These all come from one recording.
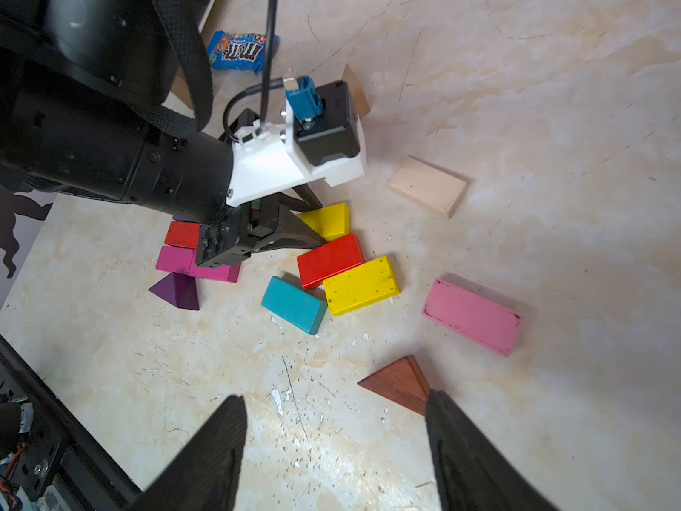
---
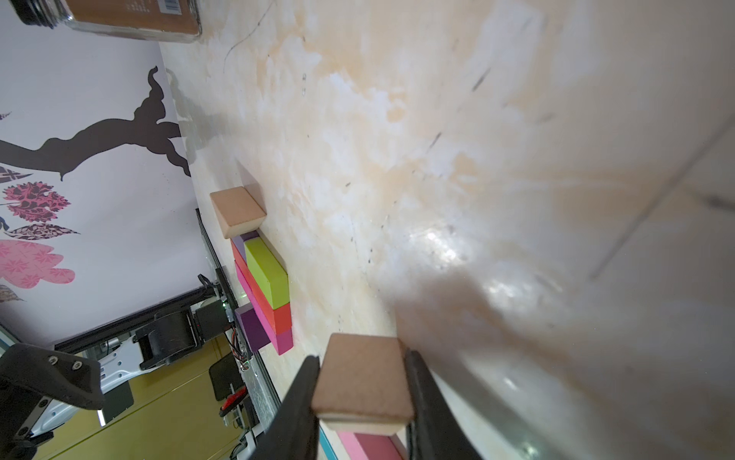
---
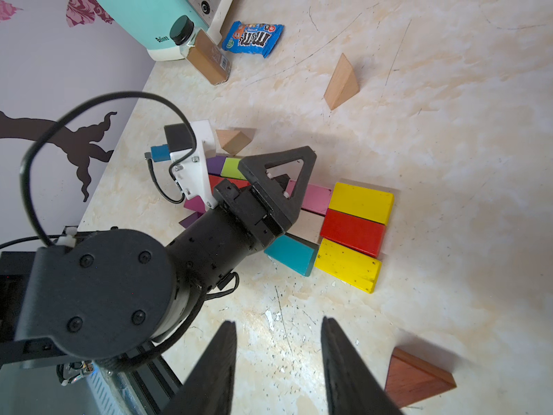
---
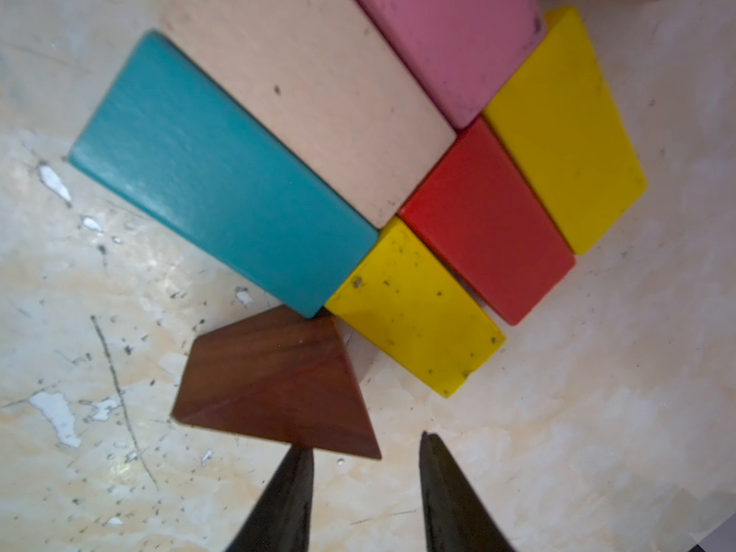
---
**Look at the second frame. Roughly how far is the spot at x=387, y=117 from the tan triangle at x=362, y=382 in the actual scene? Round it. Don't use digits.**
Eight centimetres.

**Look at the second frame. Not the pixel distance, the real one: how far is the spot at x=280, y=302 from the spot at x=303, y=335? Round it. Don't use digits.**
Three centimetres.

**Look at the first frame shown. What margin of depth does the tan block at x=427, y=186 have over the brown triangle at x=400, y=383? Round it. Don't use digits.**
Five centimetres.

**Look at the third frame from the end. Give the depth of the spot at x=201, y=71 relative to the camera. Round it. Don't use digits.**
Twenty-six centimetres.

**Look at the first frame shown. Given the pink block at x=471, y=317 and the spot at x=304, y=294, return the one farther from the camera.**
The spot at x=304, y=294.

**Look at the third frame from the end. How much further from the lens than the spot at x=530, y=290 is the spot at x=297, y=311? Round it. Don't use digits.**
Fifteen centimetres.

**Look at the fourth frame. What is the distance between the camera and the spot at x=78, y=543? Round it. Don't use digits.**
Twelve centimetres.

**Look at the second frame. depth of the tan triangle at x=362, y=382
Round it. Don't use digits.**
Eight centimetres.

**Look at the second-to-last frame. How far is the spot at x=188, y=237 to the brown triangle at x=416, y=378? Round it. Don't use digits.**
Twenty-one centimetres.

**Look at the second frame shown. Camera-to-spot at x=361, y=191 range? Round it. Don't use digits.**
Ten centimetres.

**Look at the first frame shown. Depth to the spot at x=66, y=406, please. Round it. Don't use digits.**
Thirty-seven centimetres.

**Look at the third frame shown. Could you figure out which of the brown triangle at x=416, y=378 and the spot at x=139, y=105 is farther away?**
The spot at x=139, y=105.

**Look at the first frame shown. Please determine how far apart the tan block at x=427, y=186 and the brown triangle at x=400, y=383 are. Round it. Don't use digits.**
Fifteen centimetres.

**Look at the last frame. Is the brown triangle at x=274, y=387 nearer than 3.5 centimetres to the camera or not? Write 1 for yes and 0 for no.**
0

